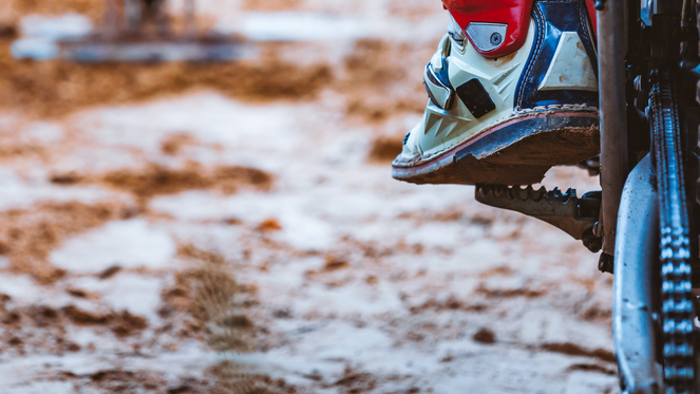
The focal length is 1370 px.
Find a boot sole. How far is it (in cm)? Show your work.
Position in the image: (512, 151)
Edges: (396, 179), (599, 132)
Span in pixels = sqrt((599 - 396)^2 + (179 - 132)^2) = 208 px
Real span ≈ 14.7 cm
Distance from the camera = focal length * real span / span in pixels = 1370 * 14.7 / 208 = 96.8 cm
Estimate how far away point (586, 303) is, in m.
1.426
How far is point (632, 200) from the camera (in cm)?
90.2
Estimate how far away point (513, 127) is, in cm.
96.2
